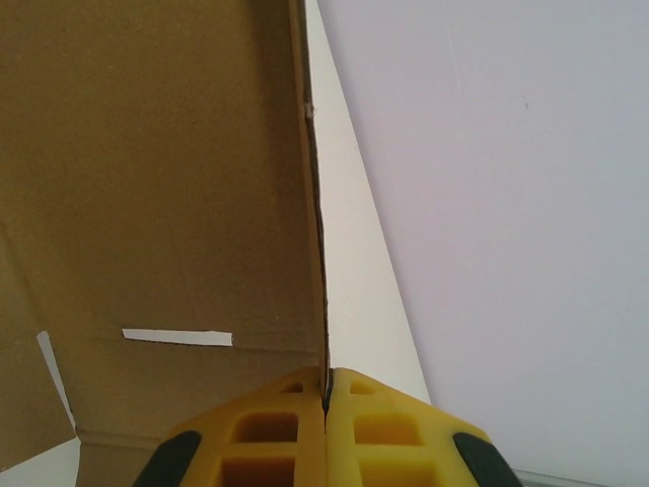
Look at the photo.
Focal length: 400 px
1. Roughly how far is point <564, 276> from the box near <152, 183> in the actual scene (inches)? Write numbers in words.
Seventeen inches
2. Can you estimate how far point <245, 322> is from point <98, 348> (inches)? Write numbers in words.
Two inches
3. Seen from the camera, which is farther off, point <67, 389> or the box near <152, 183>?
Point <67, 389>
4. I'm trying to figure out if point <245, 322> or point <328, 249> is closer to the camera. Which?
Point <245, 322>
